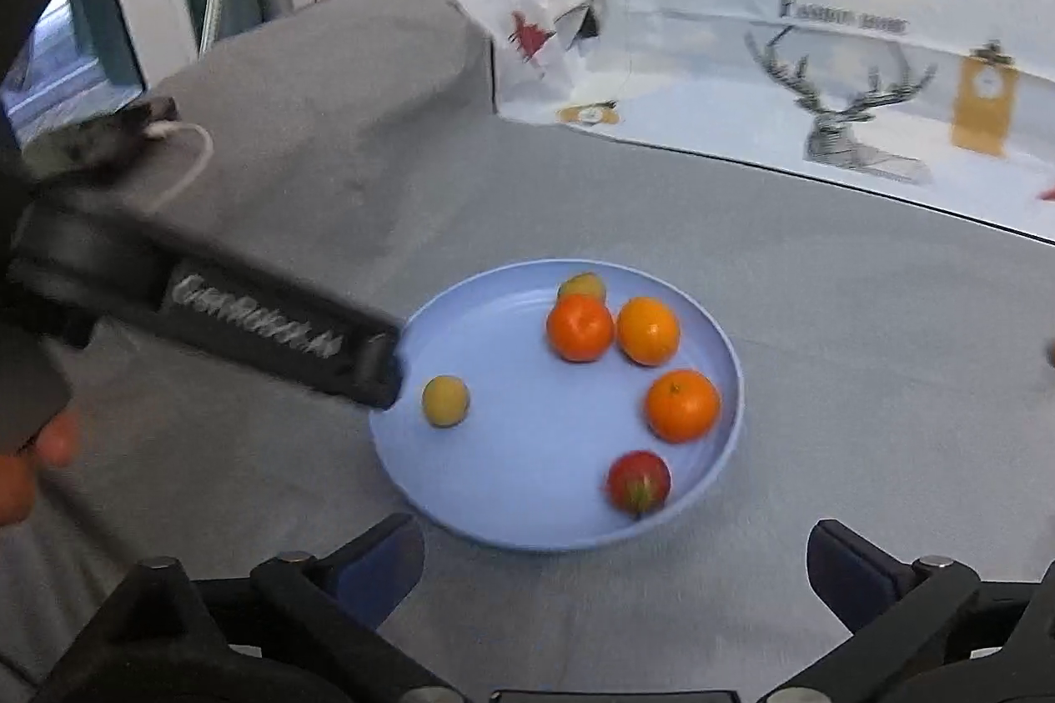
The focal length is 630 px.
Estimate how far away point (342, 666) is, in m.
0.061
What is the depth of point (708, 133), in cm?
54.2
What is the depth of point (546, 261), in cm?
38.1
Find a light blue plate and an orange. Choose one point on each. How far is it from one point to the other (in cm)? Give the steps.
Light blue plate: pixel (513, 477), depth ≈ 30.6 cm
Orange: pixel (680, 401), depth ≈ 30.6 cm
Offset across the image ≈ 9.1 cm
Depth offset = 30.6 − 30.6 = 0.0 cm
Distance = √(offset across the image² + depth offset²) = √(9.1² + 0.0²) = 9.1 cm
